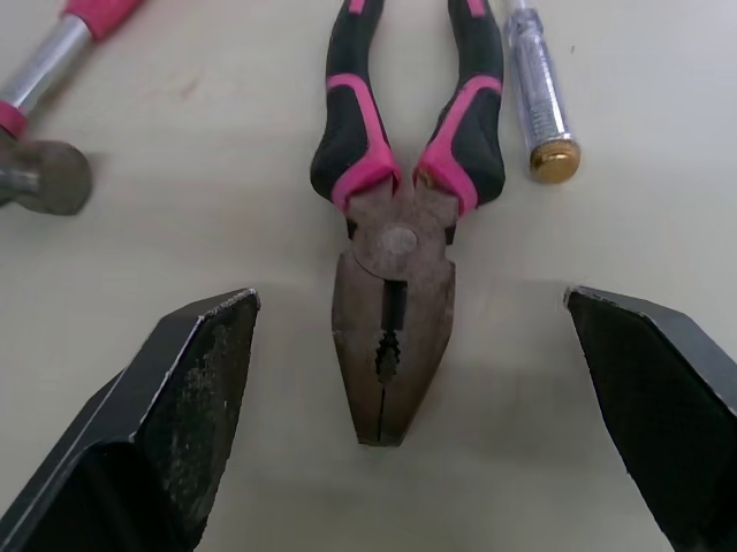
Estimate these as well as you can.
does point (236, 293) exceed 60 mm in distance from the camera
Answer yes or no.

yes

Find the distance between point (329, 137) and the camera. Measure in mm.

Somewhere near 112 mm.

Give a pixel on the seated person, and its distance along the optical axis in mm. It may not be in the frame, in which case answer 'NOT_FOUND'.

NOT_FOUND

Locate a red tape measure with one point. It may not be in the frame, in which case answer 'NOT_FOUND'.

NOT_FOUND

